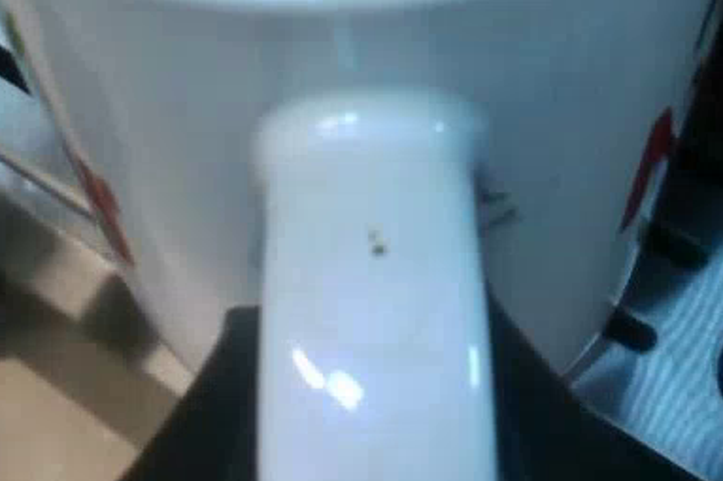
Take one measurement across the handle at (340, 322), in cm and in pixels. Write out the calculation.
Real span: about 1.6 cm
Edges: (262, 323), (485, 322)
Span in the image = sqrt((485 - 262)^2 + (323 - 322)^2) = 223 px
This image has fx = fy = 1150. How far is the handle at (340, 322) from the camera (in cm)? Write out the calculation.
Distance from the camera = focal length * real span / span in the image = 1150 * 1.6 / 223 = 8.3 cm
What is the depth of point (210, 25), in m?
0.09
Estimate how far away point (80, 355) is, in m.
0.19
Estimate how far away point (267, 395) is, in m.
0.08
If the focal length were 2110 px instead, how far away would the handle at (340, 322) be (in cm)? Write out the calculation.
Distance from the camera = focal length * real span / span in the image = 2110 * 1.6 / 223 = 15.1 cm
